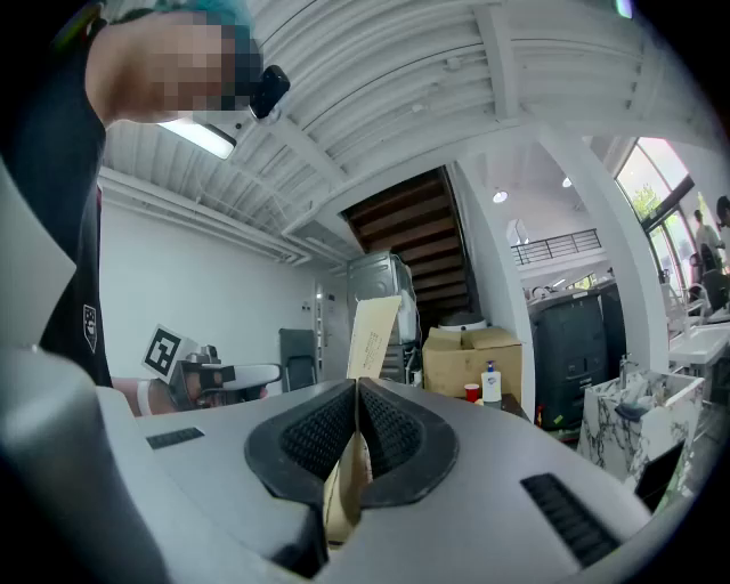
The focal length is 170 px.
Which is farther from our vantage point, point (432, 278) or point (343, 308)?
point (343, 308)

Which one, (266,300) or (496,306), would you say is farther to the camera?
(266,300)

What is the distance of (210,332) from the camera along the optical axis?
1.569 m

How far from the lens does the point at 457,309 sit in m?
2.576

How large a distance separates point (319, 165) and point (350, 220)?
2.614 feet

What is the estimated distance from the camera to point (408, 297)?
1.507m

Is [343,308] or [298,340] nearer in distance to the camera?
[298,340]

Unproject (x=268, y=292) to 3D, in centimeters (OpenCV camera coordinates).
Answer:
(-141.3, 1.7, 233.8)

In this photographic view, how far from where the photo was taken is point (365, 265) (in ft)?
5.140

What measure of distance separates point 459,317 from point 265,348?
241.1 cm

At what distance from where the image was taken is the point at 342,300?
3605mm

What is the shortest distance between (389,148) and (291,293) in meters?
2.396

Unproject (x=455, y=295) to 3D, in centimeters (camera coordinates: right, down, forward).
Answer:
(143.1, 7.2, 253.8)

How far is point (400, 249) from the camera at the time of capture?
228.1 cm

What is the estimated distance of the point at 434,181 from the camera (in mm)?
1554

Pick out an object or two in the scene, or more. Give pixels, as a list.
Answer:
- packet (373,337)

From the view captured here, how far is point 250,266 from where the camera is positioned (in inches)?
85.94

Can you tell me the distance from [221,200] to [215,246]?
61.0cm
